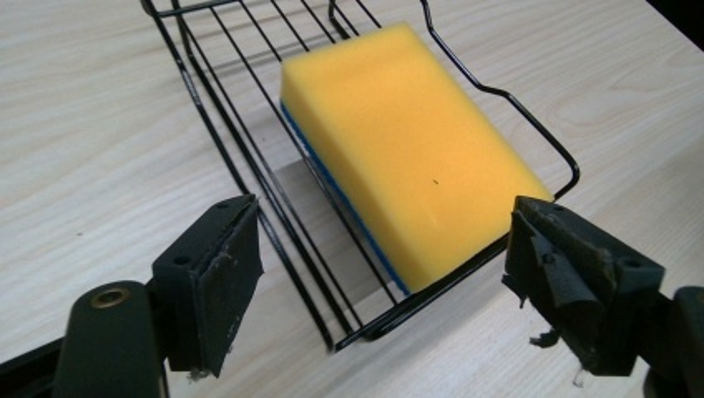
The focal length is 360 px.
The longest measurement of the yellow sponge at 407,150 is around 10.9 cm.
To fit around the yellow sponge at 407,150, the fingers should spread 7.4 cm.
